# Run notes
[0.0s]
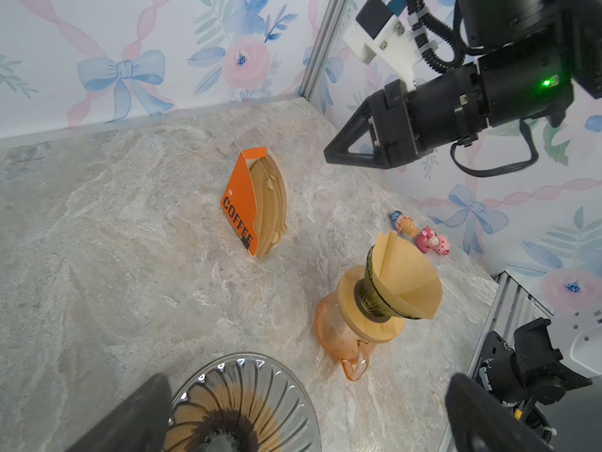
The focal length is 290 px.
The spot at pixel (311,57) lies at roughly 83.3cm from the camera.
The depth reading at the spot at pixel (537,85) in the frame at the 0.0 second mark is 21.2cm.
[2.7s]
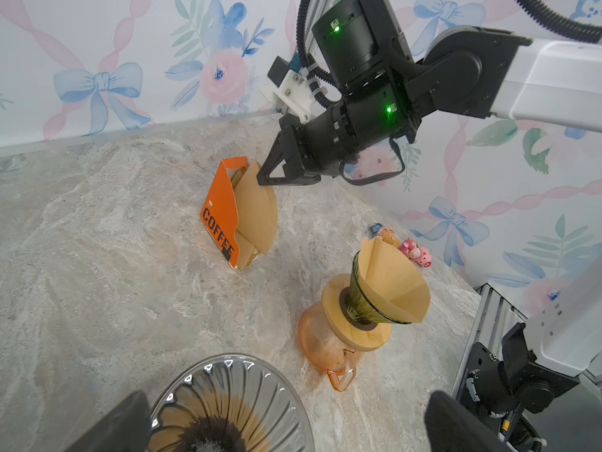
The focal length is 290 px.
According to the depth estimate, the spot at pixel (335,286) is 38.6cm from the camera.
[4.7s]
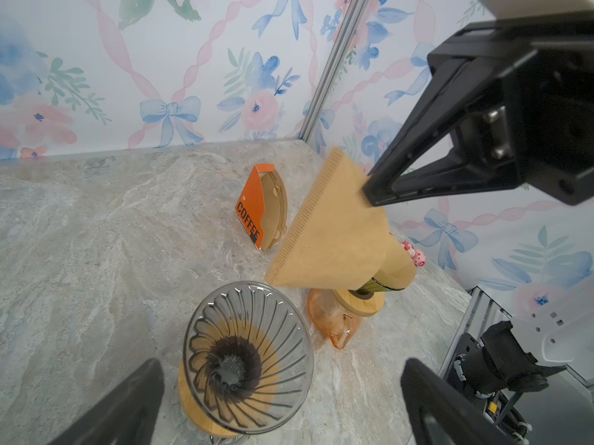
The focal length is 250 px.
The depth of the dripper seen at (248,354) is 25.8cm.
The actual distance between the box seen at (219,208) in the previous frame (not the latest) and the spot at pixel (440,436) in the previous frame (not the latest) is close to 41.2cm.
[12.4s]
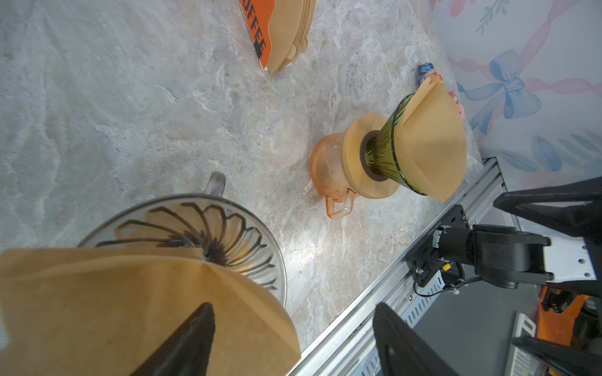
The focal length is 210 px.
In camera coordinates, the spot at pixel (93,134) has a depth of 23.2cm.
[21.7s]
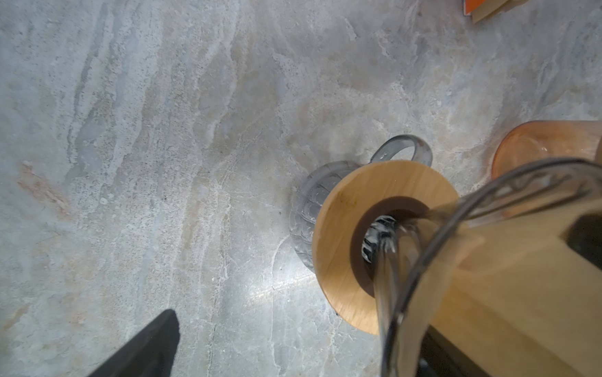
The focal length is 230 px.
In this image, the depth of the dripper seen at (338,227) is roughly 13.2cm.
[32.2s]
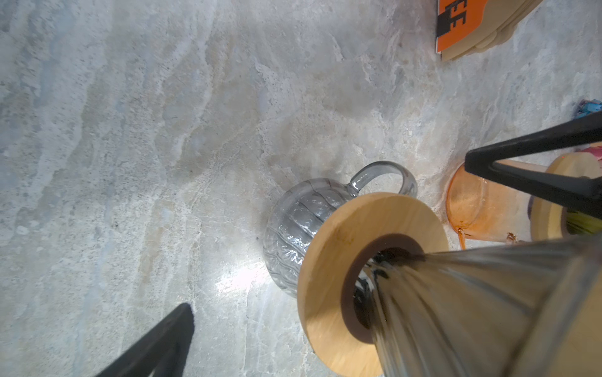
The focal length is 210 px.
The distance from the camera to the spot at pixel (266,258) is 19.8cm.
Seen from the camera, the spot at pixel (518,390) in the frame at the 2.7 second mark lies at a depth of 41.9cm.
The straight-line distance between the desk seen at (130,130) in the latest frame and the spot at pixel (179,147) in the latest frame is 3.4cm.
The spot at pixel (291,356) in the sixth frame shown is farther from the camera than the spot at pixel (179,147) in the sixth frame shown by 5.8cm.
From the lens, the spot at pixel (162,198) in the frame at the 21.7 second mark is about 21.2cm away.
